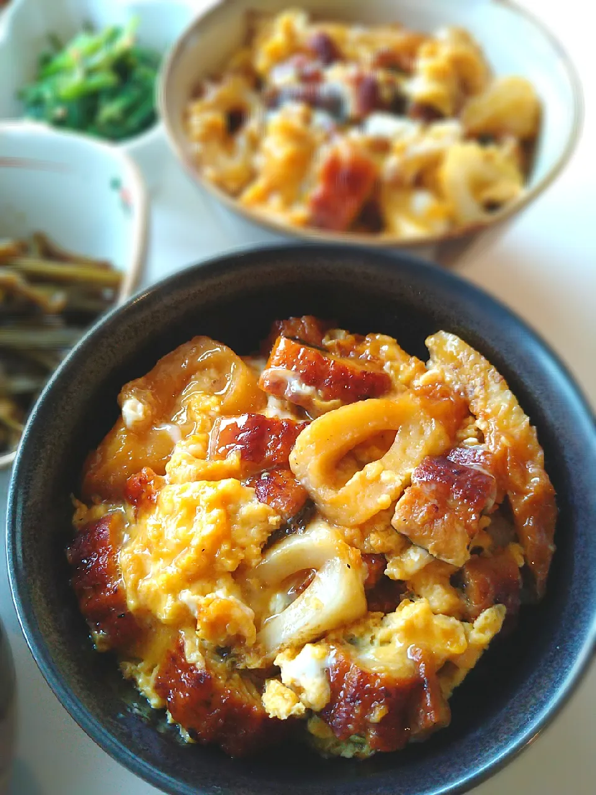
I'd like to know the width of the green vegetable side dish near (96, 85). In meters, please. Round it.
0.06 meters
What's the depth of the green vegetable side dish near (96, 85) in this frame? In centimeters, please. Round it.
46 centimeters
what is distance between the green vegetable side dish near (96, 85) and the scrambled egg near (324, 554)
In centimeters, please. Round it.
26 centimeters
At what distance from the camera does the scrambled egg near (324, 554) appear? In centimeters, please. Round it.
28 centimeters
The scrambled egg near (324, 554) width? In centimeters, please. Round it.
12 centimeters
